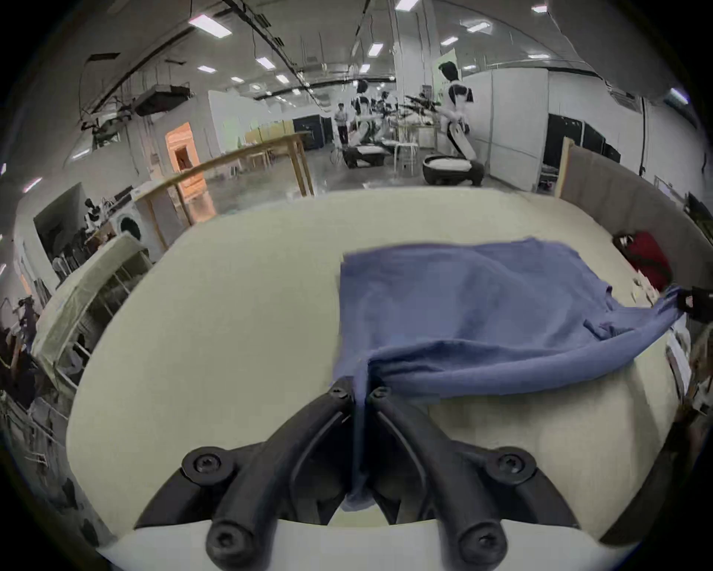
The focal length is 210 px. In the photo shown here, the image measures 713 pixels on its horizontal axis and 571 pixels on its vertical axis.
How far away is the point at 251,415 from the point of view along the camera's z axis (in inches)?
8.09

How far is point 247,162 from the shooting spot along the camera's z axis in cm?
513.0

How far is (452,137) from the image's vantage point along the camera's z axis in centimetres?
182.5

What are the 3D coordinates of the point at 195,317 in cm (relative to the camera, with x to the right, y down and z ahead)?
(-33.0, 6.4, 34.7)

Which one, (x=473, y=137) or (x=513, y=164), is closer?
(x=513, y=164)

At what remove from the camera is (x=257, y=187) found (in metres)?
3.410

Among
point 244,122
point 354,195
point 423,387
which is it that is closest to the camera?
point 423,387

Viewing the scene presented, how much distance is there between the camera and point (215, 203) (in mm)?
3245

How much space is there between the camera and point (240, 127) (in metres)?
4.967

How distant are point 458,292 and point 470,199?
0.613 m

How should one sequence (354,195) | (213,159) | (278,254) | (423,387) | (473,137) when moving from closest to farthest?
(423,387) → (278,254) → (354,195) → (213,159) → (473,137)

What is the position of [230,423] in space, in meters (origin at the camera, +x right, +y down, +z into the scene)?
(-0.157, 0.171, 0.196)

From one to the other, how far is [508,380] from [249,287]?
442 millimetres

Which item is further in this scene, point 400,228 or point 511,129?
point 511,129

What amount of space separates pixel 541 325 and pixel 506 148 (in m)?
3.228

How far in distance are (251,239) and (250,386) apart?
18.44 inches

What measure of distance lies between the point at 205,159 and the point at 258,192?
3.925m

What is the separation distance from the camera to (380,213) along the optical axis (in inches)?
23.68

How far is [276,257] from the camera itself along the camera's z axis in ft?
1.552

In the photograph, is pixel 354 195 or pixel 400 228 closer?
pixel 400 228

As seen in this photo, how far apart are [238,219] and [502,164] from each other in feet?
10.827

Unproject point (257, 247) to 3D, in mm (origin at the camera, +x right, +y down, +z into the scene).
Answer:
(-268, -105, 527)

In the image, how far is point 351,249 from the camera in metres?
0.458
